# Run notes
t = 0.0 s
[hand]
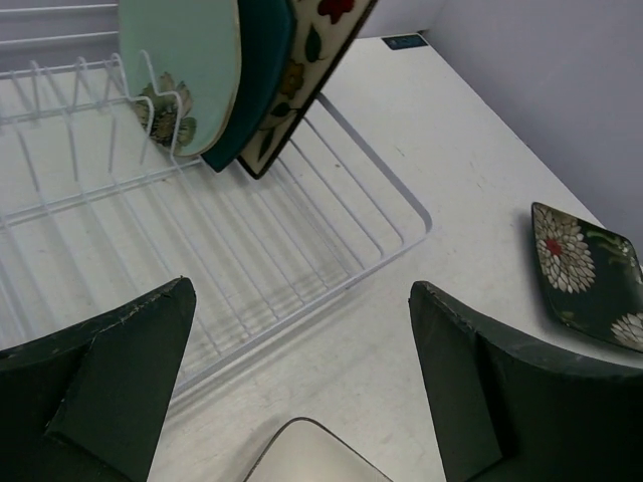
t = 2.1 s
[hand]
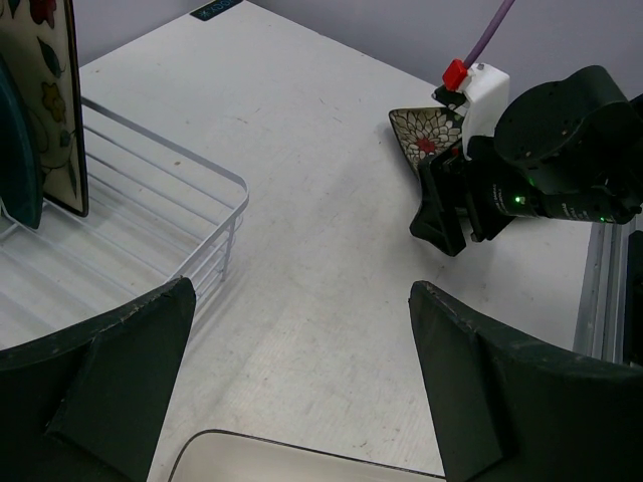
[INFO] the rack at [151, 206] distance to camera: 42.5 cm.
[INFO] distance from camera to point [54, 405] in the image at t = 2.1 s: 7.3 cm.
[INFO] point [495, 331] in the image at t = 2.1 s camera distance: 9.2 cm.
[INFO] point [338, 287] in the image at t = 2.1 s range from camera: 40.5 cm.
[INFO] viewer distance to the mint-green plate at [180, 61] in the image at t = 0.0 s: 35.4 cm.
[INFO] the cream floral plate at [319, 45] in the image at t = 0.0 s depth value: 34.2 cm.
